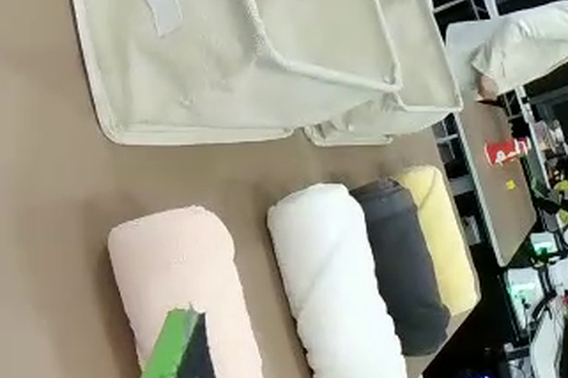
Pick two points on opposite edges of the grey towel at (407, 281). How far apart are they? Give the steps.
Physical size ~ 20.2 cm
Edge pixels: (376, 183), (430, 351)
Size in pixels = sqrt((430 - 376)**2 + (351 - 183)**2) = 176 px
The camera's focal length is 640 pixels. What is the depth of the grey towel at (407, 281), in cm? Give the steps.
Distance from the camera = focal length * physical size / size in pixels = 640 * 20.2 / 176 = 73.5 cm
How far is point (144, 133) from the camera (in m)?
0.430
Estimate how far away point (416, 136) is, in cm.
110.4
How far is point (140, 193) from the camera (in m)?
0.421
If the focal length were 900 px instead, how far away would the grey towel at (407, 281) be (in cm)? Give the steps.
Distance from the camera = focal length * physical size / size in pixels = 900 * 20.2 / 176 = 103.3 cm
